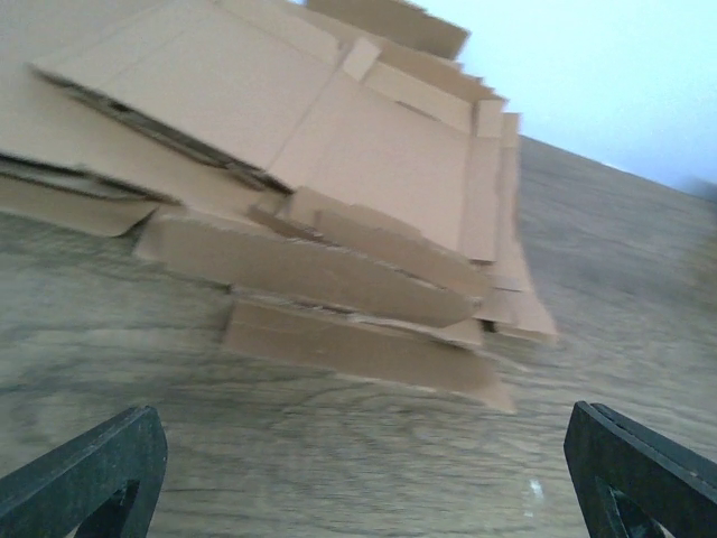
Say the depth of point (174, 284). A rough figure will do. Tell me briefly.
Somewhere near 267 mm.
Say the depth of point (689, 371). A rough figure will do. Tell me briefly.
Somewhere near 396 mm.
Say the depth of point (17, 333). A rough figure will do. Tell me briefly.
Somewhere near 219 mm.
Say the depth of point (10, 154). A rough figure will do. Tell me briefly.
Somewhere near 233 mm.
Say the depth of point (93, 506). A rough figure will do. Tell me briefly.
Somewhere near 71 mm.
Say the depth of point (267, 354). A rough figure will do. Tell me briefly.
Somewhere near 230 mm.
